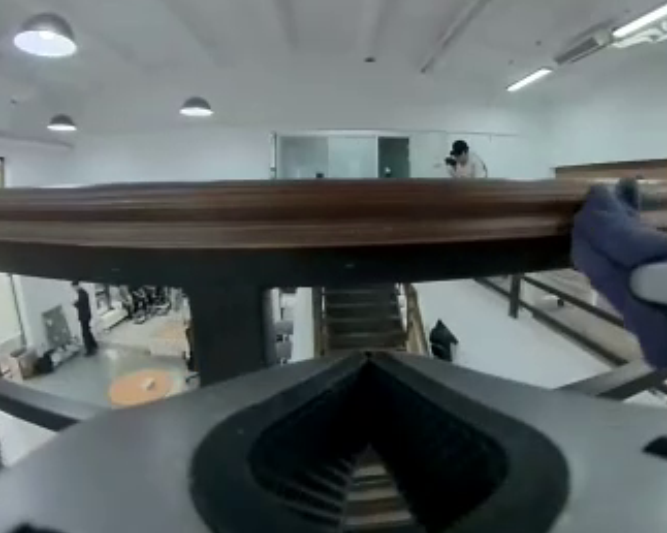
Input: What depth would a depth sensor at the camera report for pixel <498, 308>?
Output: 7 ft
Input: What depth would a depth sensor at the camera report for pixel <155, 17>?
Output: 11 ft
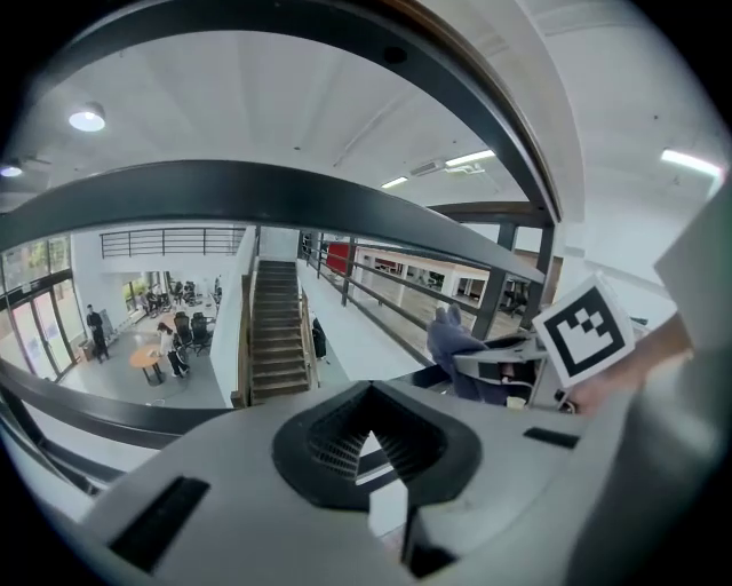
Input: What depth would a depth sensor at the camera report for pixel <426, 145>?
Output: 10 ft
Input: What depth would a depth sensor at the camera report for the staircase near <273, 332>?
Output: 13 ft
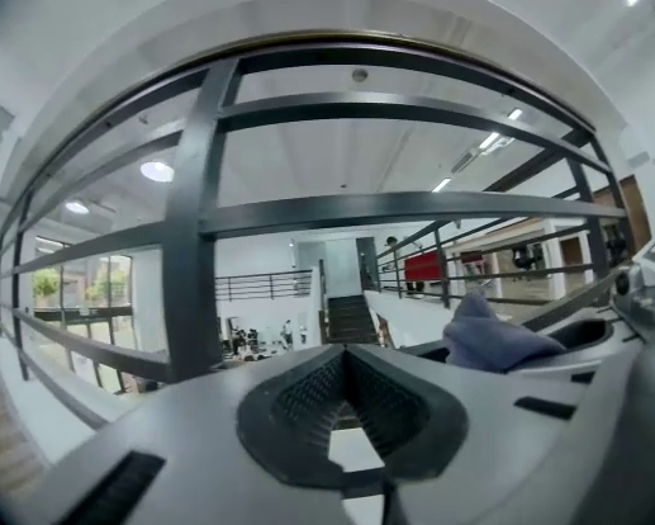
Input: What depth would a depth sensor at the camera report for pixel <408, 136>?
Output: 11 ft
Input: What depth would a depth sensor at the camera report for pixel <490, 149>?
Output: 9 ft
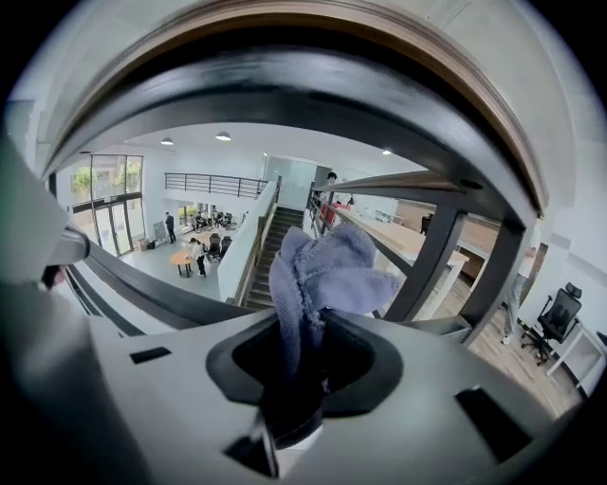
Input: What depth would a depth sensor at the camera report for pixel <308, 179>?
Output: 24 ft
Input: What depth would a depth sensor at the camera report for pixel <425, 258>?
Output: 1 ft
